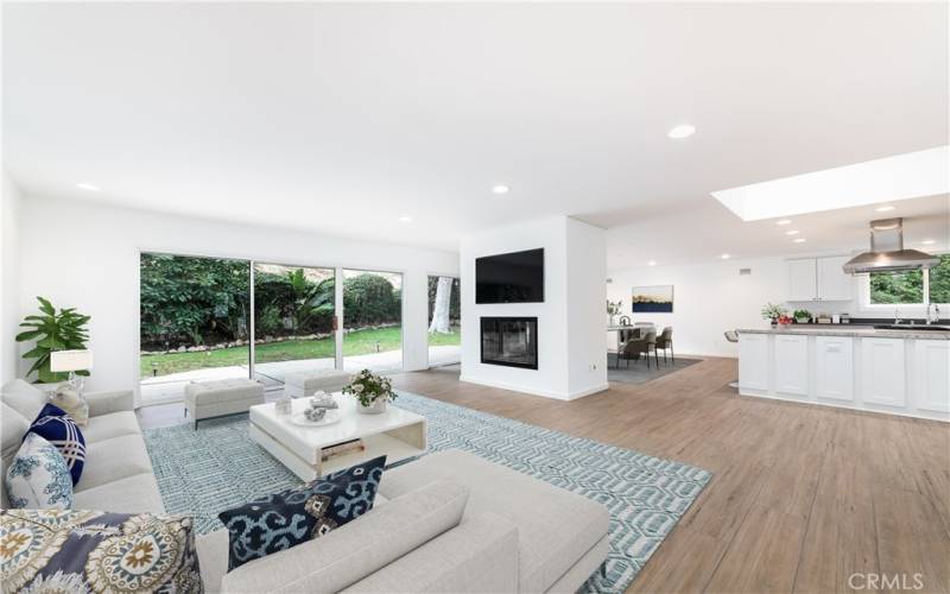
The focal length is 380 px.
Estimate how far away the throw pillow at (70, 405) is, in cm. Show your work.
Opposite edges: (51, 390), (88, 422)
Physical size: about 34.0 cm
Apparent size = sqrt((88 - 51)^2 + (422 - 390)^2) = 49 px
Distance = focal length * physical size / apparent size = 380 * 34.0 / 49 = 263.7 cm
